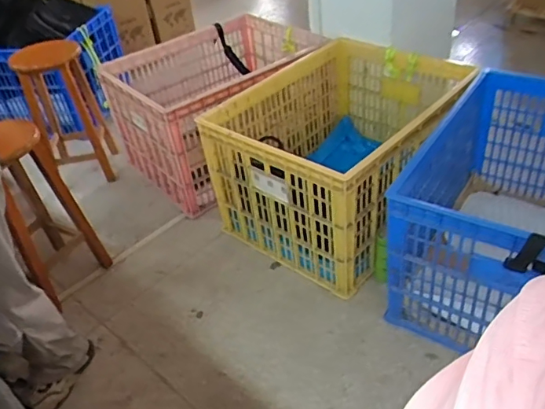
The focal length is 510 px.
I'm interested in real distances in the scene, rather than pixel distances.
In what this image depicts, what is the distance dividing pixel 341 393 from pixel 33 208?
1370 millimetres

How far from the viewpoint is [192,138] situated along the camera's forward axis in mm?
2234

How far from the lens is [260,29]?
2.67 metres

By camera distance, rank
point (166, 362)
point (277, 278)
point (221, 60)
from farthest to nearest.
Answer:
point (221, 60), point (277, 278), point (166, 362)

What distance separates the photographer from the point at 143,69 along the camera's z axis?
2615mm

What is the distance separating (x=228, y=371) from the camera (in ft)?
5.16

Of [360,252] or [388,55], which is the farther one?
[388,55]

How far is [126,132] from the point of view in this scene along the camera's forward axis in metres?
2.50

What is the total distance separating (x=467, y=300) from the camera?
1.44 metres

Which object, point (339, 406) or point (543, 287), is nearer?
point (543, 287)

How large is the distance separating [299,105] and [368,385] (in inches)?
46.59

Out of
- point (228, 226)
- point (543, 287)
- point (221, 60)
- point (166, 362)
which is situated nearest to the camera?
point (543, 287)

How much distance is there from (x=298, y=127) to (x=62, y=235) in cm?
108.3

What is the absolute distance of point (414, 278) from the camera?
148.8cm

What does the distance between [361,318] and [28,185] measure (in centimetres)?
134.0

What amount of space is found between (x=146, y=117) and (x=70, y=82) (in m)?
0.59

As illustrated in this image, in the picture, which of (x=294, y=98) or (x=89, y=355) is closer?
(x=89, y=355)

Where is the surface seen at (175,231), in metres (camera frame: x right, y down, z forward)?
(-0.412, 0.115, 2.170)

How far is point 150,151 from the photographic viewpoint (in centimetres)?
228.7

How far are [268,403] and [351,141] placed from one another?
118.2cm

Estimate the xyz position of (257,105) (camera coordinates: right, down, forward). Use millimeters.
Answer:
(-57, -370, 1917)

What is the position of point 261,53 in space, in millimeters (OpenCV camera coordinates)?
(-63, -835, 2836)

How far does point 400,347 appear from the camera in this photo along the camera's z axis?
157.8cm
